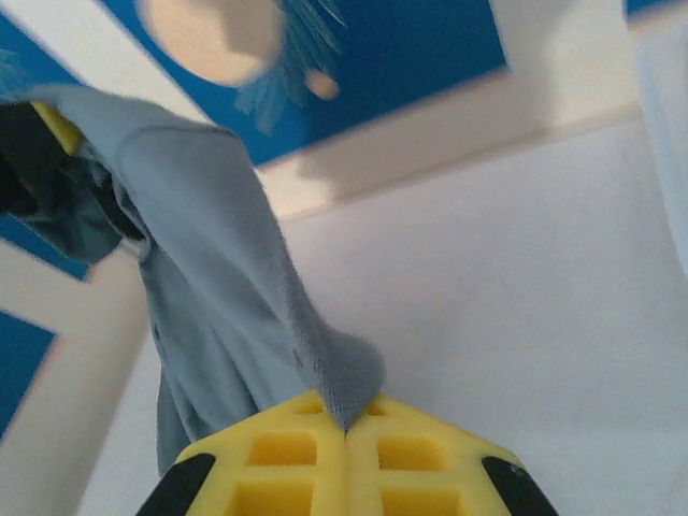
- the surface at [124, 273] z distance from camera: 90.8 cm
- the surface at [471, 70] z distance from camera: 53.2 cm
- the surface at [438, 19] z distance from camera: 48.7 cm
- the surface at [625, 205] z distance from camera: 48.5 cm
